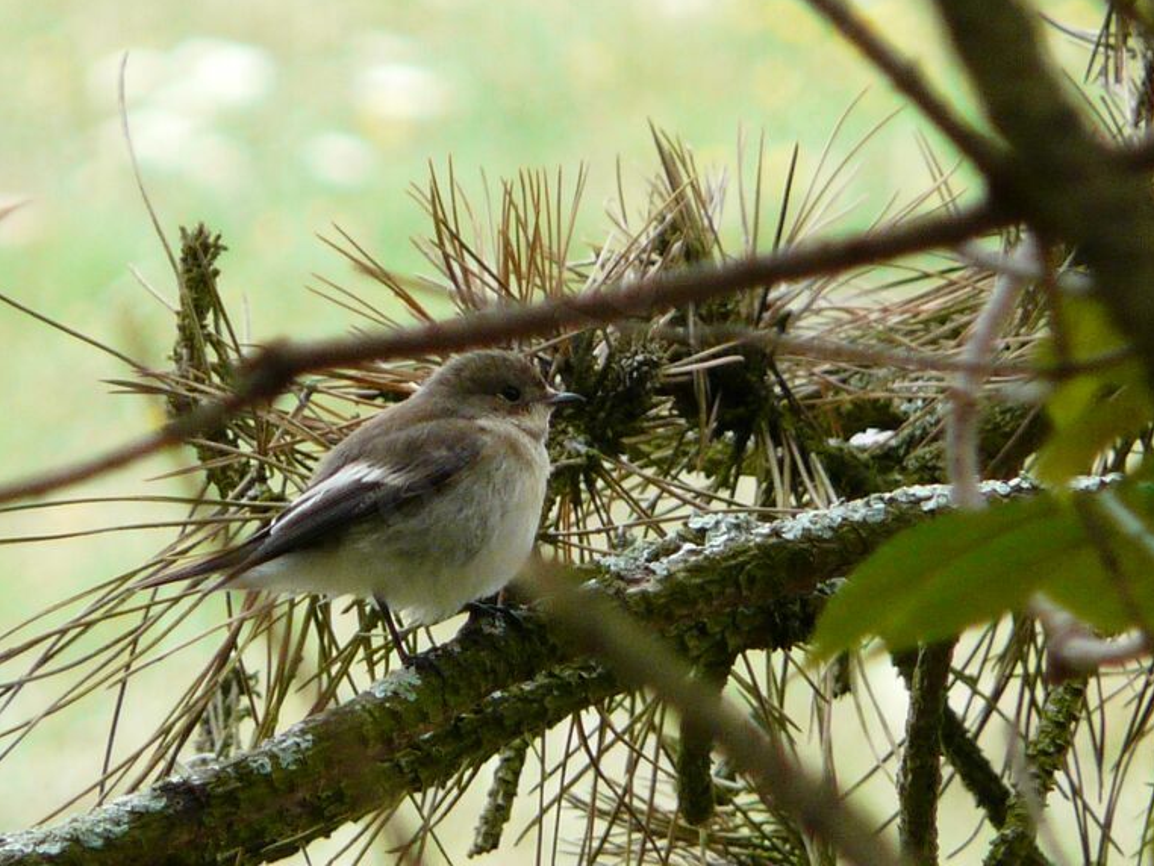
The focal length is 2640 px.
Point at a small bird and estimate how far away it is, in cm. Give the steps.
Pixel: (415, 498)
Opposite edges: (143, 586), (579, 397)
Size in the image = √((579 - 143)² + (586 - 397)²) = 475 px
Real size ≈ 12.3 cm
Distance = focal length · real size / size in the image = 2640 · 12.3 / 475 = 68.4 cm
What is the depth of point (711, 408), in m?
0.583
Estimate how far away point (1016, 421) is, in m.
0.553
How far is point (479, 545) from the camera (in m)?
0.692
